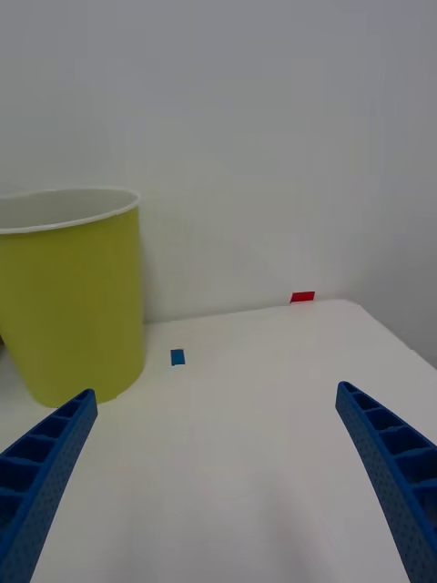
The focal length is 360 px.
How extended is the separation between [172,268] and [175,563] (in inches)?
15.25

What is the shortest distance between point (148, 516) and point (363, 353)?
0.353 m

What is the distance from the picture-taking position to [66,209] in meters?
0.462

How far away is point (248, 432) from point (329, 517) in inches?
4.49

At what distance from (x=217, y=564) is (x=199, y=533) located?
0.090 ft

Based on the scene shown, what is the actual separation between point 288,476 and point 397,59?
54.6cm

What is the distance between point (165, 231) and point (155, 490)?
1.135 feet

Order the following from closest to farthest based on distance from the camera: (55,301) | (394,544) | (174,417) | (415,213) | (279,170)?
1. (394,544)
2. (55,301)
3. (174,417)
4. (279,170)
5. (415,213)

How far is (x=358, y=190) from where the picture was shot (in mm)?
568

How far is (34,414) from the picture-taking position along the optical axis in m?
0.424

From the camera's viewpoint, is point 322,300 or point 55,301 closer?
point 55,301

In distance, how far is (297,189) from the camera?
54.8 cm

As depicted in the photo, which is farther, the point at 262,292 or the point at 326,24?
the point at 262,292

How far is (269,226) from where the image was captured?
0.569 metres

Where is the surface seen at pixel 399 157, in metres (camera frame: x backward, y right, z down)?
(-0.552, 0.284, -0.211)

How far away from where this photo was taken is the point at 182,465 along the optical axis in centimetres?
35.8

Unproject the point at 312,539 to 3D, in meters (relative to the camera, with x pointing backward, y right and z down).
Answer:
(-0.291, 0.079, 0.204)

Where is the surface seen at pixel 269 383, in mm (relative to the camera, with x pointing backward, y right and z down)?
(-461, 68, 117)

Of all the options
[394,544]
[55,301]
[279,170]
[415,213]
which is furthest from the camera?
[415,213]

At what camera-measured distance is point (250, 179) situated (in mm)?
528

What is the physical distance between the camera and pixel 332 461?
35.6cm

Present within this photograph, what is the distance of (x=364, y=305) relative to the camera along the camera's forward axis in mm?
681

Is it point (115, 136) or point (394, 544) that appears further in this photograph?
point (115, 136)
